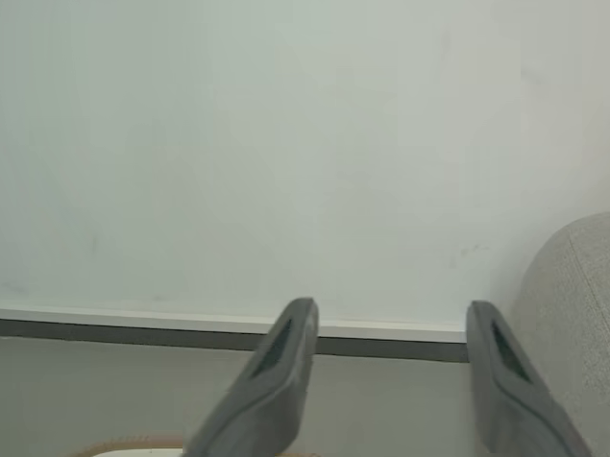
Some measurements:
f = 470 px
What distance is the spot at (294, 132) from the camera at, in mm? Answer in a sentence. The spot at (294, 132) sits 625 mm from the camera.
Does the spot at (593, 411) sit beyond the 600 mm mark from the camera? no
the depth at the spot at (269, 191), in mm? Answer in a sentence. Along the camera's viewing axis, the spot at (269, 191) is 675 mm out.
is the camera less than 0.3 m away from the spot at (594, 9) no
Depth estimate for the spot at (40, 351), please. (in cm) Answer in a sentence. The camera is separated from the spot at (40, 351) by 89.6 cm.
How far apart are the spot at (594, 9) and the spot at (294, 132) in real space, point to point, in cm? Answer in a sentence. Measured in 3D, the distance from the spot at (594, 9) to the spot at (294, 132) is 36.9 cm.
